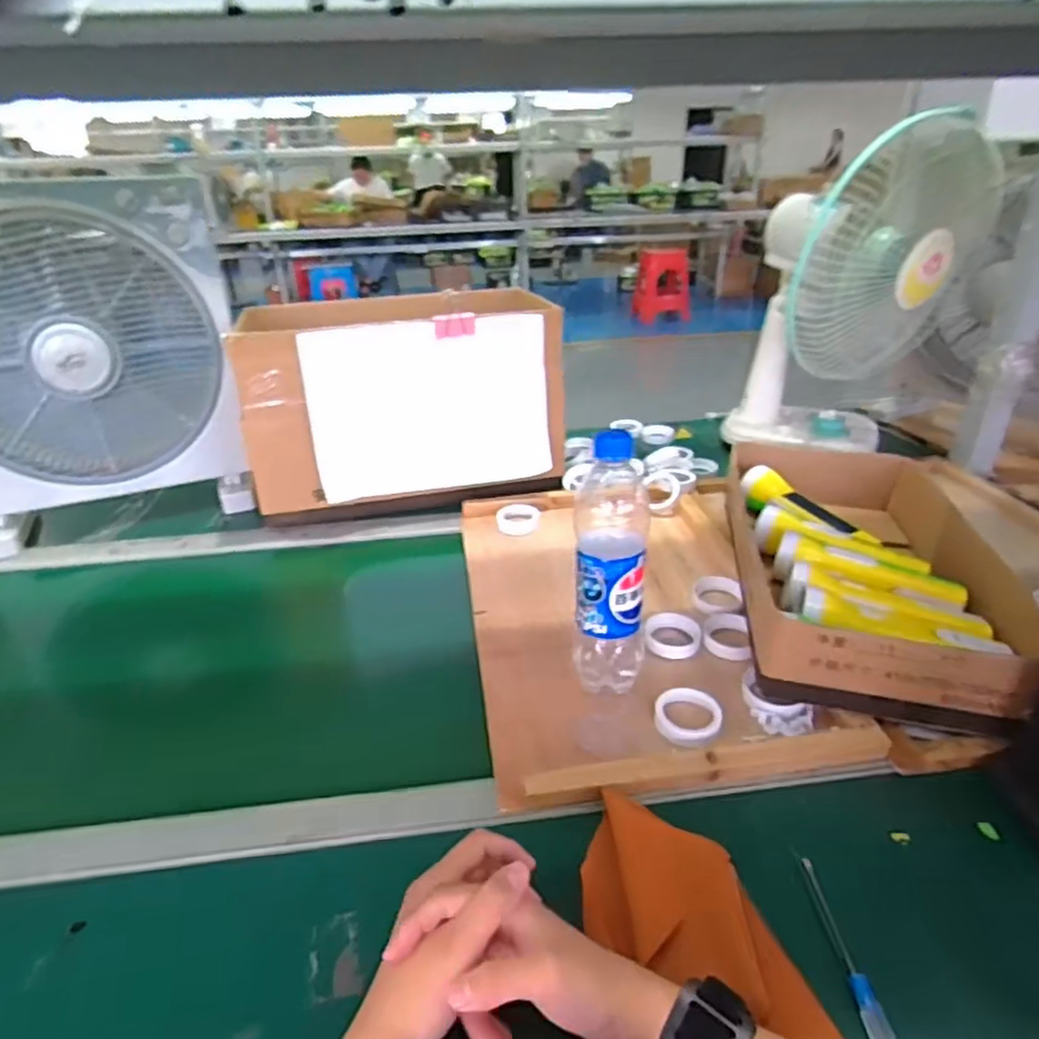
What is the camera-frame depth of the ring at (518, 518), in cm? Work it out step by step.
Edge pixels: (495, 517), (540, 517)
True size across the line of sight ≈ 5.9 cm
Apparent size = 540 − 495 = 45 px
Focal length ≈ 670 px
Depth = focal length × true size ÷ apparent size = 670 × 5.9 ÷ 45 = 87.8 cm
